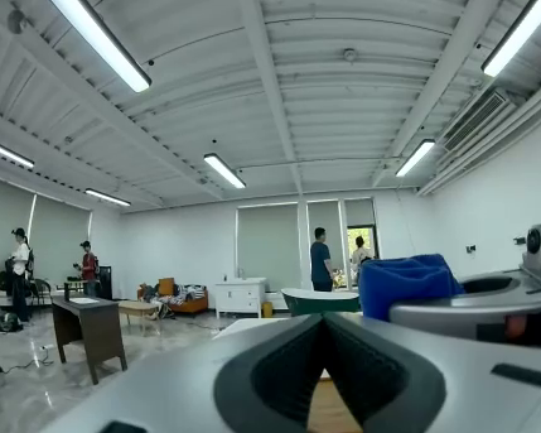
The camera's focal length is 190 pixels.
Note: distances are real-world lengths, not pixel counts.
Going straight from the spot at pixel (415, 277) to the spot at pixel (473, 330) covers five centimetres.
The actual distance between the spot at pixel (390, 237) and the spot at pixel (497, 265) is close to two hundred thirty-four centimetres.
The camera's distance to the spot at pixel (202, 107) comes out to two hundred nineteen centimetres.
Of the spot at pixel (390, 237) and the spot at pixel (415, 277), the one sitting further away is the spot at pixel (390, 237).
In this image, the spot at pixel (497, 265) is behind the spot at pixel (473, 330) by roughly one hundred sixty-three centimetres.
